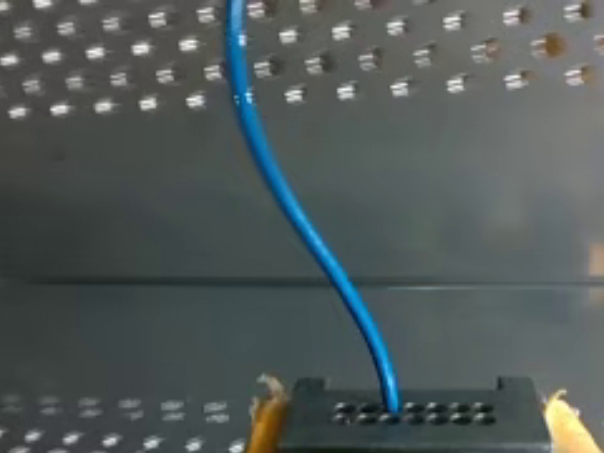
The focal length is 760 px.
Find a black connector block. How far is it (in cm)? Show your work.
Pixel: (413, 436)
Opposite edges: (280, 441), (549, 441)
Apparent size = 549 - 280 = 269 px
True size ~ 4.0 cm
Depth = focal length * true size / apparent size = 760 * 4.0 / 269 = 11.3 cm
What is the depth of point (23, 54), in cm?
30.0
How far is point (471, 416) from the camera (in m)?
0.119
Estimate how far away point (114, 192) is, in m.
0.304
